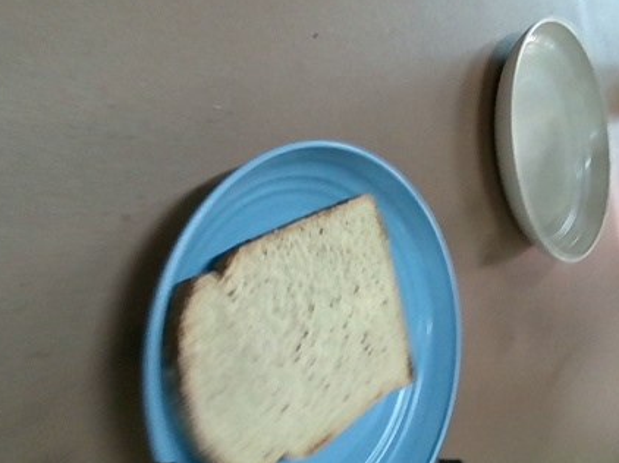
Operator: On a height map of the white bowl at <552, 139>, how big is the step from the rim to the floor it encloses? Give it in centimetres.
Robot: 2.0
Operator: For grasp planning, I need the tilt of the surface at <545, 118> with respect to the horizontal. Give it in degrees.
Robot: 2
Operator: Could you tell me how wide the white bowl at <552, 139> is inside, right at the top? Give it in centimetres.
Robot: 20.1
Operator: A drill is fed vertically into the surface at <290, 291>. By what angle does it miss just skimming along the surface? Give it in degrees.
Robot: 89
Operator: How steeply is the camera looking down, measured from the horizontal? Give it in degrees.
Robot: 47
